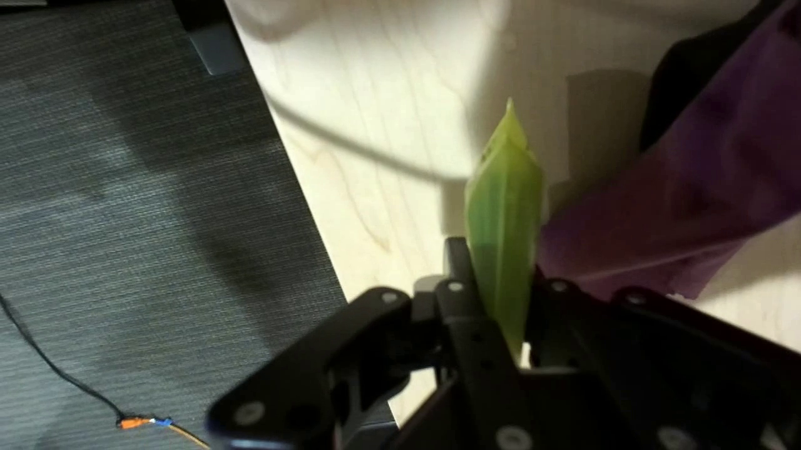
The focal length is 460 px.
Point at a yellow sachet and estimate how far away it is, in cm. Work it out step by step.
Position in the image: (504, 212)
Edges: (465, 226), (538, 233)
Apparent span = √((538 - 465)² + (233 - 226)²) = 73 px
True span ≈ 2.1 cm
Depth = focal length × true span / apparent span = 460 × 2.1 / 73 = 13.2 cm
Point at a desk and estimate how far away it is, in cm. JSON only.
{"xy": [387, 212], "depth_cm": 20.3}
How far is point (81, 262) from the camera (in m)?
1.185
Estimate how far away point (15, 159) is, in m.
1.046
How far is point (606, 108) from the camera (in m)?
0.179
